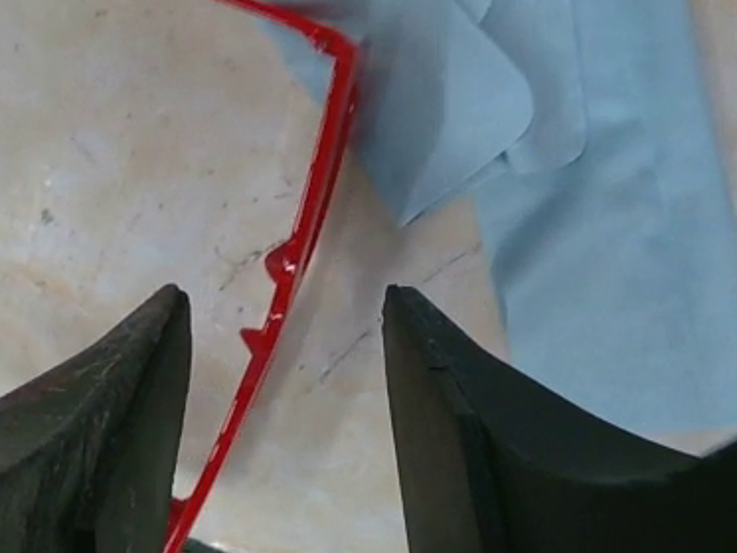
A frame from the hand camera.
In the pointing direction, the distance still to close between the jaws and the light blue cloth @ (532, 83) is 7.0 cm.
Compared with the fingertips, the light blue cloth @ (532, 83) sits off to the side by 6.1 cm to the right.
